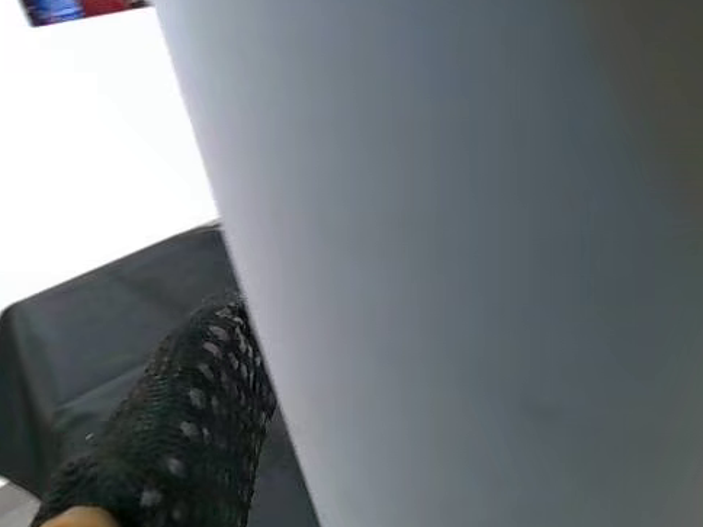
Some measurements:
Q1. camera to the surface at (456, 115) distance pls
A1. About 0.044 m.

Q2. Roughly how far is the surface at (456, 115) from the surface at (554, 47) in the actual scene?
A2. About 0.008 m.

Q3. How much distance separates the camera from the surface at (459, 60)?
A3. About 0.043 m.

